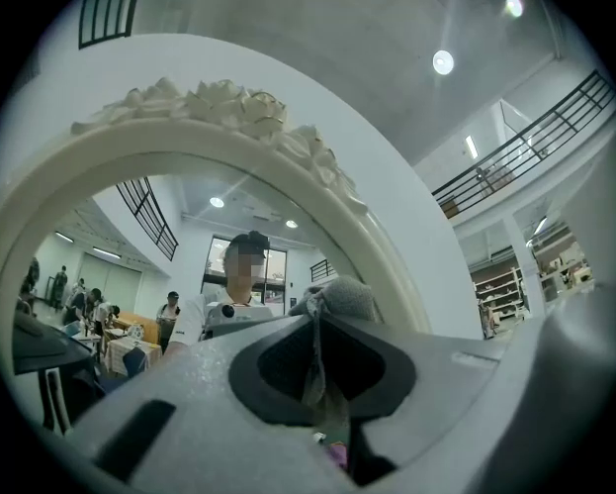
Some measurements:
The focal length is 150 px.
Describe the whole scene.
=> A wide-angle view shows a grey gripper in front of an arched mirror with a cream, flower-topped frame, in a tall white room with an upper railing. The mirror reflects a person whose face is blurred out, with more people, tables and chairs behind. Shelves with items on them are visible at the right.
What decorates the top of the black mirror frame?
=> The frame is cream-white, with sculpted flowers.
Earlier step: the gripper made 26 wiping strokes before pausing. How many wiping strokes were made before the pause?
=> 26 strokes
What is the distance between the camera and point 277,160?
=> 12.2 centimeters
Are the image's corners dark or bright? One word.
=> Dark
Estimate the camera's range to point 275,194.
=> 14.6 centimeters
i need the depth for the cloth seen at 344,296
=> 11.3 centimeters
